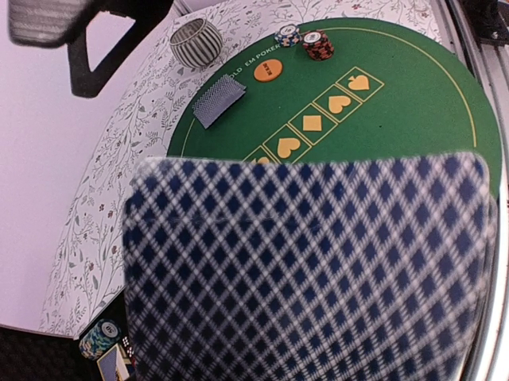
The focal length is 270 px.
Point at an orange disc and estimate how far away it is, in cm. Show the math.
Pixel: (269, 69)
Opposite edges: (254, 77), (282, 64)
Span in the image = sqrt((282 - 254)^2 + (77 - 64)^2) = 31 px
Real span ≈ 4.9 cm
Depth = focal length * real span / span in the image = 270 * 4.9 / 31 = 42.7 cm
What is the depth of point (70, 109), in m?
0.510
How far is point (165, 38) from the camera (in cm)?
66.7
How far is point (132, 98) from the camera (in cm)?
58.9
